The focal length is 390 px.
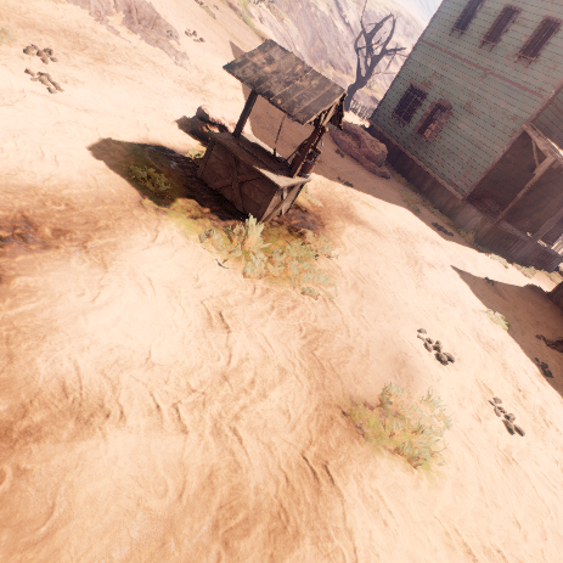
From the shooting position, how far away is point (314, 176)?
11.0m

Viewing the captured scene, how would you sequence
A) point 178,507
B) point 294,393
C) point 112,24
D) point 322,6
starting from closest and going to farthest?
point 178,507
point 294,393
point 112,24
point 322,6

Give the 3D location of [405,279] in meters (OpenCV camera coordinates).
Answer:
(2.54, -0.03, 7.96)

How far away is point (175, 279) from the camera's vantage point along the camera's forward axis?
4498 millimetres

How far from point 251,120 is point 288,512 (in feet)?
36.0

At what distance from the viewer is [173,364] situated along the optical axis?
351 cm

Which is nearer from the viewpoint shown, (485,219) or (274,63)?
(274,63)

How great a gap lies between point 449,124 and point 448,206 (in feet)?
11.7

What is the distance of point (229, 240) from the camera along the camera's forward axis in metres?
5.78

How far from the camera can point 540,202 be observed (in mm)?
17376

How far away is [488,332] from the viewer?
314 inches

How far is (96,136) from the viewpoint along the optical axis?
627 cm

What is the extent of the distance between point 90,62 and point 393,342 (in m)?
8.70

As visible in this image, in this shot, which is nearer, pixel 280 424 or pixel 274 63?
pixel 280 424

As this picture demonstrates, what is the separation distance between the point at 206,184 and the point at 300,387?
171 inches

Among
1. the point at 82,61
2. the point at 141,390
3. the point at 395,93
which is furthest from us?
the point at 395,93

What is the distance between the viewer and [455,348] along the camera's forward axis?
6546mm

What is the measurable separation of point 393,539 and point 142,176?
5.44 m

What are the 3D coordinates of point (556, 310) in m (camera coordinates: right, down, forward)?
(9.12, 1.00, 12.83)

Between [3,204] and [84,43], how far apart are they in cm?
771

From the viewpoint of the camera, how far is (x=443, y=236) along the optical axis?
511 inches

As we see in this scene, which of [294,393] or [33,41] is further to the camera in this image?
[33,41]

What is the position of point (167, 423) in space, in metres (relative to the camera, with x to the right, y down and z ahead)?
(-0.90, 1.13, 3.02)
